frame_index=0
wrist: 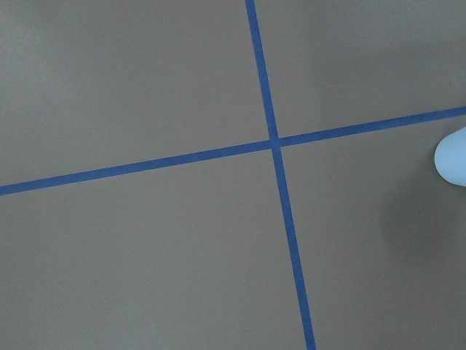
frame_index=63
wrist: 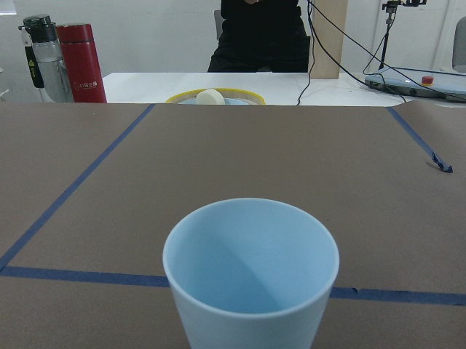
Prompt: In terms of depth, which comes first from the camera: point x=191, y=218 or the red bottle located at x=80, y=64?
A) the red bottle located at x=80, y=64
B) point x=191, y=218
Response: B

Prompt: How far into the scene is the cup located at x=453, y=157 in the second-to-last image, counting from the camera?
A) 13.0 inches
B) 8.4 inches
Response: A

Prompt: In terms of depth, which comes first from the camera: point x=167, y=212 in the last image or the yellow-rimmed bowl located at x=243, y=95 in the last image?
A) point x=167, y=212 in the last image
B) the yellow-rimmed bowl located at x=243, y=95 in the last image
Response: A

